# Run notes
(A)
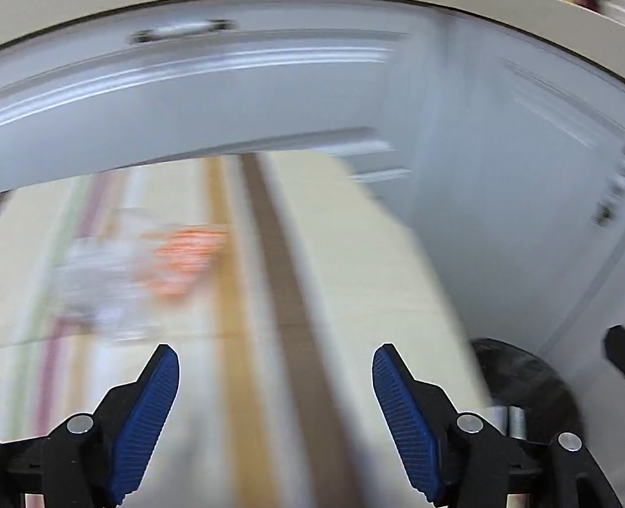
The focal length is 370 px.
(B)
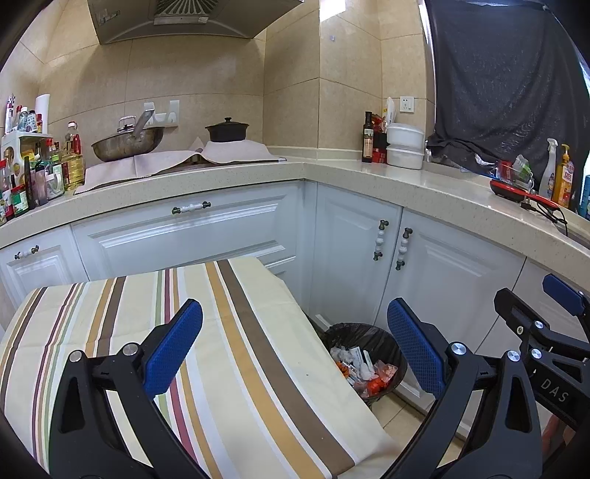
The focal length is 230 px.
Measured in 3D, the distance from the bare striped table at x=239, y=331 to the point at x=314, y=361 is 13.5 cm.
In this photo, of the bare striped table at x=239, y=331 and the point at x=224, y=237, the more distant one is the point at x=224, y=237.
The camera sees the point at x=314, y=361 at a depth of 30.1 cm.
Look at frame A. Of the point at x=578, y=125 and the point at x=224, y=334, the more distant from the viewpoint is the point at x=578, y=125.
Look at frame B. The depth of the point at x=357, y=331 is 65.9 cm.
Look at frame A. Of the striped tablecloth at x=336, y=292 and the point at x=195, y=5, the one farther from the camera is the point at x=195, y=5.
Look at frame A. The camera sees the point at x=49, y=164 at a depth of 39.9 cm.
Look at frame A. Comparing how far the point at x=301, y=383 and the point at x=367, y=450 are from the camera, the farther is the point at x=301, y=383.
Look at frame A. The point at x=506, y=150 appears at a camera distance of 48.8 cm.
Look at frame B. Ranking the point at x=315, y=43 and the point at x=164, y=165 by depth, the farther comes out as the point at x=315, y=43.
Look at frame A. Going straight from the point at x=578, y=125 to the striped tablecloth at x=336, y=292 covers 39.4 cm.
